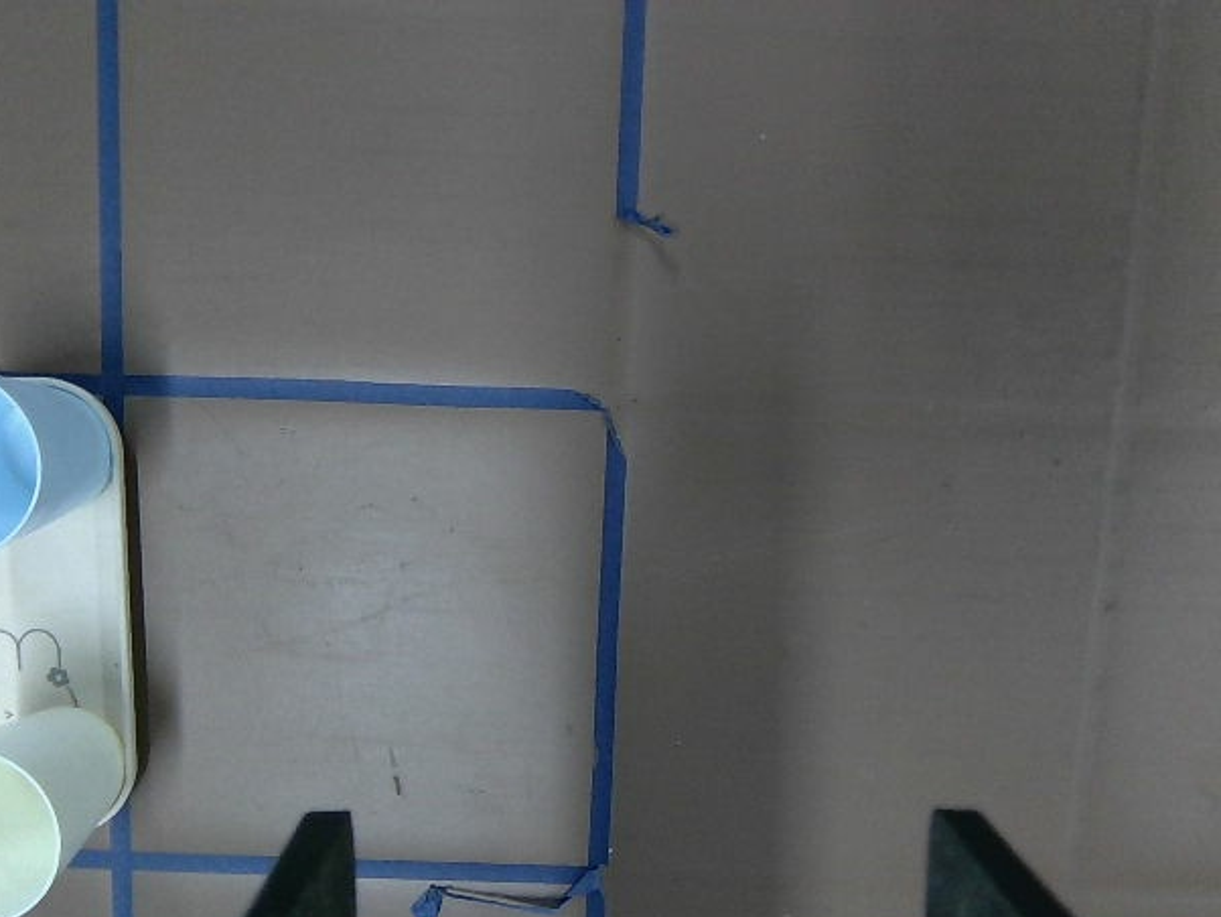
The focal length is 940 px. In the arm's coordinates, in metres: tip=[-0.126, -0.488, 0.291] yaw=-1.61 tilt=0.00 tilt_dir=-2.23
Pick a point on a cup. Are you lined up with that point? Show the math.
Cup: pixel (15, 800)
Where the gripper would land: (602, 543)
Gap right in the image ≈ -0.290 m
Gap up in the image ≈ -0.123 m
Image right, in the arm's axes = (cos(yaw), sin(yaw)) = (cos(-1.61), sin(-1.61)) = (-0.039, -0.999)
Image up, in the arm's axes = (-sin(yaw), cos(yaw)) = (0.999, -0.039)
Move = gap right × image right + gap up × image up = -0.290 × (-0.039, -0.999) + (-0.123) × (0.999, -0.039) = (-0.112, 0.295) m
Target = tip + move = (-0.126, -0.488) + (-0.112, 0.295) = (-0.238, -0.193) m
Distance to move = √((-0.112)² + 0.295²) = 0.316 m
Lined up (within 0.02 m)? 0.316 ≥ 0.02, so no
